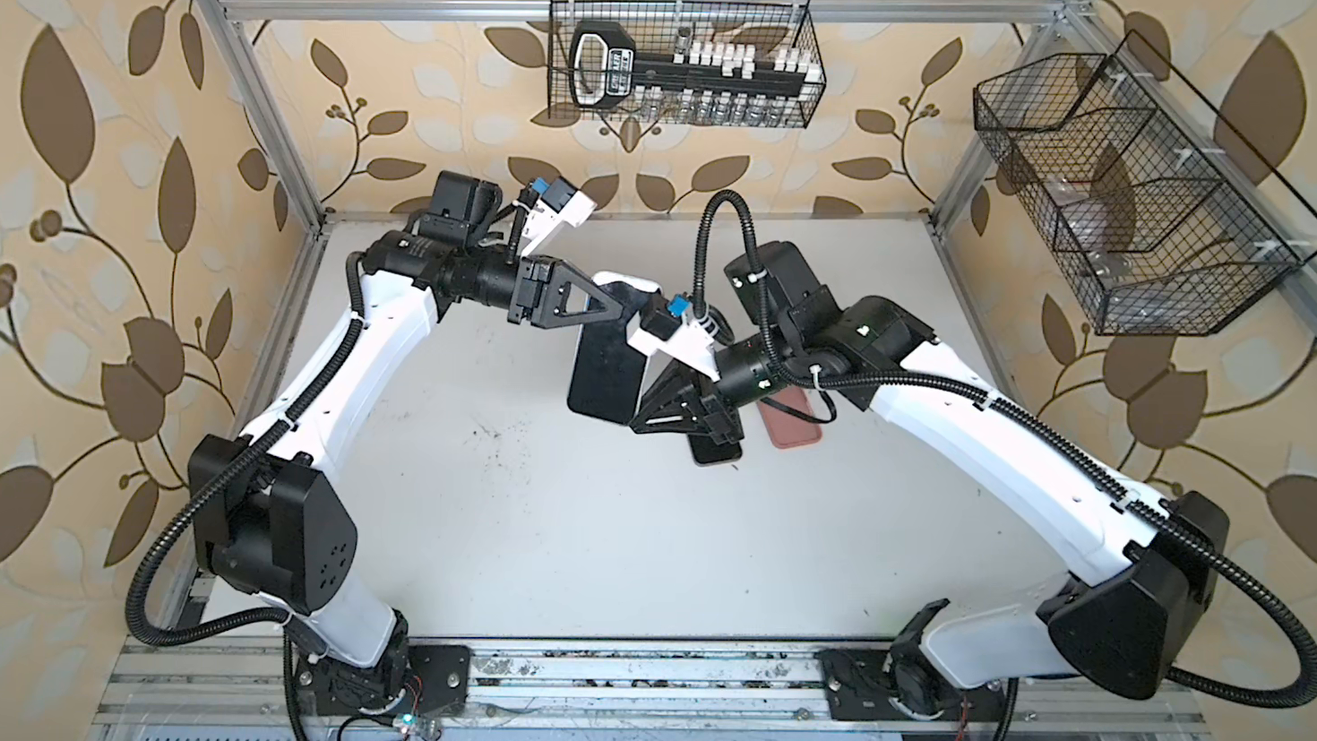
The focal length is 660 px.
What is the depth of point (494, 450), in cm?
94.1
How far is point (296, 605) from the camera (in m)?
0.459
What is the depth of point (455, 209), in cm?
63.0
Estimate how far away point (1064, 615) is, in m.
0.452
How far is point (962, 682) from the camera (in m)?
0.616
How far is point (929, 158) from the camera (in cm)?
115.9
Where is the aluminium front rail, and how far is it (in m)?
(739, 697), 0.748 m
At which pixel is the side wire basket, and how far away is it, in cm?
(1078, 141), 87.9 cm
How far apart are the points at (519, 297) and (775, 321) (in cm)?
23.3
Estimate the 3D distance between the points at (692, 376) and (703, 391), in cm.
1.9
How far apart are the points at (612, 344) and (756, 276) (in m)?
0.183
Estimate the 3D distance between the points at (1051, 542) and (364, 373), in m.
0.501
